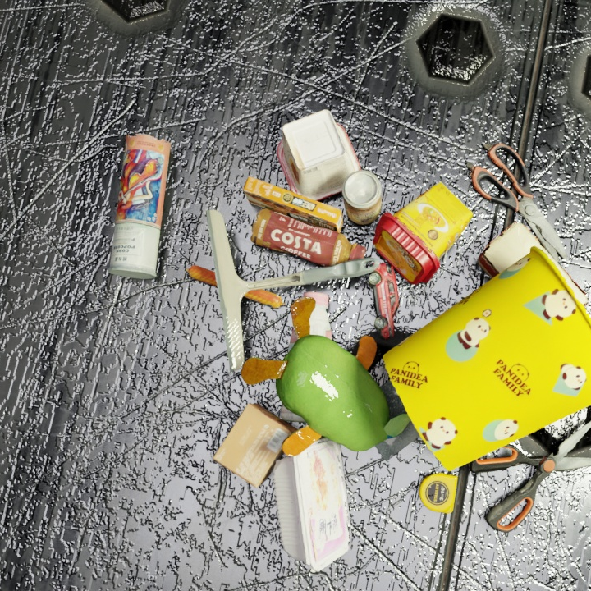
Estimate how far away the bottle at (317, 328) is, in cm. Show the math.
Edges: (325, 292), (287, 421)
Physical span ≈ 20.4 cm
Span in pixels = √((325 - 287)² + (421 - 292)²) = 134 px
Focal length ≈ 750 px
Distance = focal length × physical span / span in pixels = 750 × 20.4 / 134 = 114.2 cm
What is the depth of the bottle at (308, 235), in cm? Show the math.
Edges: (253, 222), (362, 257)
Physical span ≈ 17.8 cm
Span in pixels = √((362 - 253)² + (257 - 222)²) = 114 px
Distance = focal length × physical span / span in pixels = 750 × 17.8 / 114 = 117.1 cm
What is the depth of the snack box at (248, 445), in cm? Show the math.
Edges: (273, 414), (234, 474)
Physical span ≈ 10.5 cm
Span in pixels = √((273 - 234)² + (474 - 414)²) = 72 px
Distance = focal length × physical span / span in pixels = 750 × 10.5 / 72 = 109.4 cm
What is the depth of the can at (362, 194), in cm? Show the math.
Edges: (362, 169), (362, 225)
Physical span ≈ 8.5 cm
Span in pixels = 225 - 169 = 56 px
Distance = focal length × physical span / span in pixels = 750 × 8.5 / 56 = 113.8 cm
